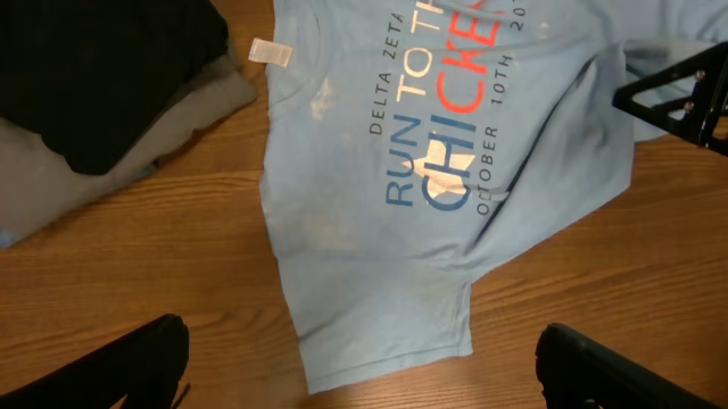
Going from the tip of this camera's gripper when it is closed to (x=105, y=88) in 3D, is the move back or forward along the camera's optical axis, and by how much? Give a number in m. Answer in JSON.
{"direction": "forward", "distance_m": 0.219}

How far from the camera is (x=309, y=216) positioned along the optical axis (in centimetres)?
42.9

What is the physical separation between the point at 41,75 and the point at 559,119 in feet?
1.699

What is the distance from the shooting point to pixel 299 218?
1.404ft

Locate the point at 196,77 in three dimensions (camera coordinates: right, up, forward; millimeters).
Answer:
(-171, 129, 371)

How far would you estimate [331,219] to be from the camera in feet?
1.410

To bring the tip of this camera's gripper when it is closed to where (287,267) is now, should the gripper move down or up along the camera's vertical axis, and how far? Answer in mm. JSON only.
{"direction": "down", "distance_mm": 39}

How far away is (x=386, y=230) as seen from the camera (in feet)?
1.421

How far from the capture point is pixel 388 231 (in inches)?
17.06

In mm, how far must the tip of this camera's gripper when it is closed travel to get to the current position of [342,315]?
353

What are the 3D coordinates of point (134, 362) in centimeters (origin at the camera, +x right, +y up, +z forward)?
(-4.7, -3.2, 7.4)

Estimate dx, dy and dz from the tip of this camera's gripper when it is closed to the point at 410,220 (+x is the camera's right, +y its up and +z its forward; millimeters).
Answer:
(53, 15, 339)

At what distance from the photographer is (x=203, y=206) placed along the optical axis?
16.69 inches

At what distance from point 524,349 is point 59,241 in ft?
1.838

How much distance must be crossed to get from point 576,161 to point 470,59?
178 millimetres

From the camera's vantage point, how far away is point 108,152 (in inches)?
13.25

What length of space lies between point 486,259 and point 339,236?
0.177 m

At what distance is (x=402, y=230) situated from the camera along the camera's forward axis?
0.434 m

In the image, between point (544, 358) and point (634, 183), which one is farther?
point (634, 183)

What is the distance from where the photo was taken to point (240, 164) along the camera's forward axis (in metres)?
0.425

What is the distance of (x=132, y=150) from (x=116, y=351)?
0.343m

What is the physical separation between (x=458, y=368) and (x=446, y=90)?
33.3 centimetres

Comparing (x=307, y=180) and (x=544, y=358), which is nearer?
(x=544, y=358)

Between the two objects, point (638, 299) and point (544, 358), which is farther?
point (638, 299)

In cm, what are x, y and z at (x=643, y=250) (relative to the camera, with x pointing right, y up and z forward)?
(34.3, -5.6, 45.1)
